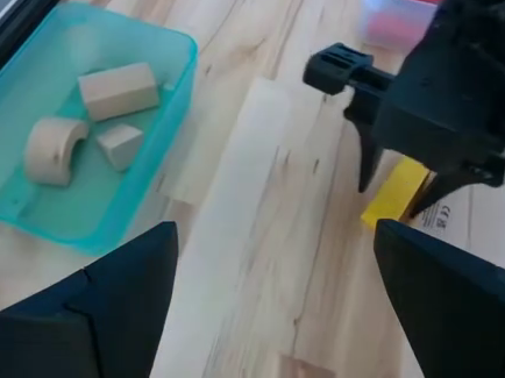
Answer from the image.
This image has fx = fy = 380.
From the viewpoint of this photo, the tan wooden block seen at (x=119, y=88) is 0.320 metres away.
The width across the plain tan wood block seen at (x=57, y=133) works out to 0.033 metres.
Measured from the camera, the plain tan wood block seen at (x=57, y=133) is 0.299 metres away.
